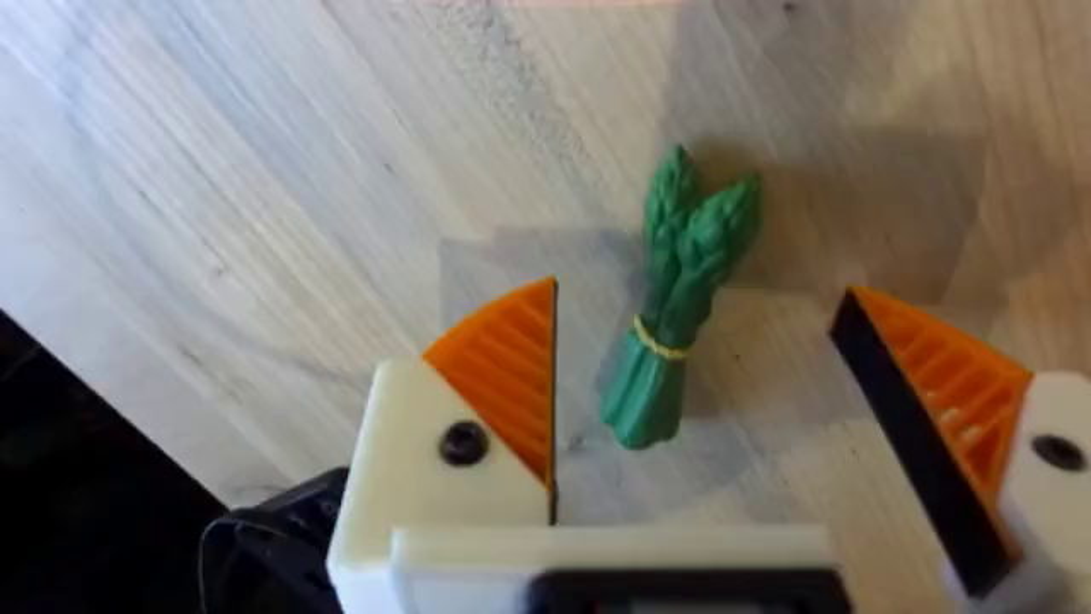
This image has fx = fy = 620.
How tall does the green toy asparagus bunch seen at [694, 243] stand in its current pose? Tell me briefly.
I'd say 0.029 meters.
